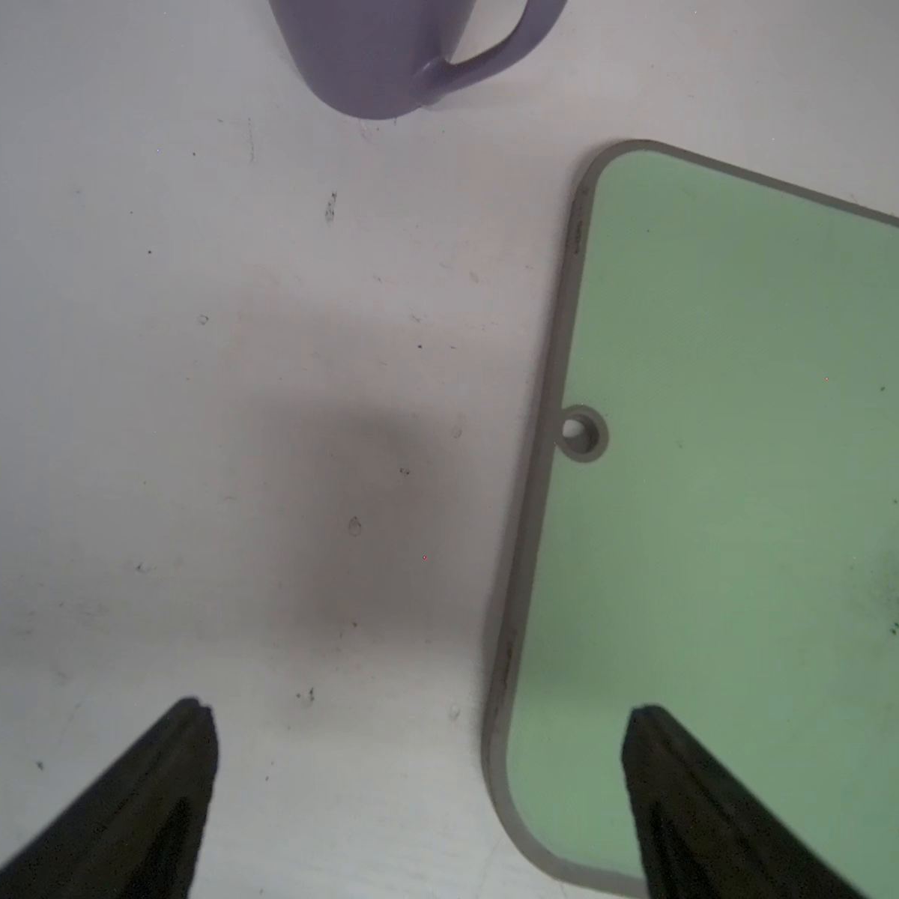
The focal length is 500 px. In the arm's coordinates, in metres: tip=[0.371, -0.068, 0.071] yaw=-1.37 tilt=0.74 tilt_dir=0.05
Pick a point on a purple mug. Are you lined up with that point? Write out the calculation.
Purple mug: pixel (389, 54)
Going straight down, the gripper lands at: (401, 673)
Offset right in the picture ~ -0.008 m
Offset up in the picture ~ 0.182 m
Picture right, in the arm's axes = (cos(yaw), sin(yaw)) = (cos(-1.37), sin(-1.37)) = (0.199, -0.980)
Picture up, in the arm's axes = (-sin(yaw), cos(yaw)) = (0.980, 0.199)
Move = offset right * picture right + offset up * picture up = -0.008 * (0.199, -0.980) + 0.182 * (0.980, 0.199) = (0.177, 0.044) m
New position = tip + move = (0.371, -0.068) + (0.177, 0.044) = (0.548, -0.024) m
Length of the move = sqrt(0.177**2 + 0.044**2) = 0.182 m
Lined up (within 0.02 m)? 0.182 >= 0.02, so no
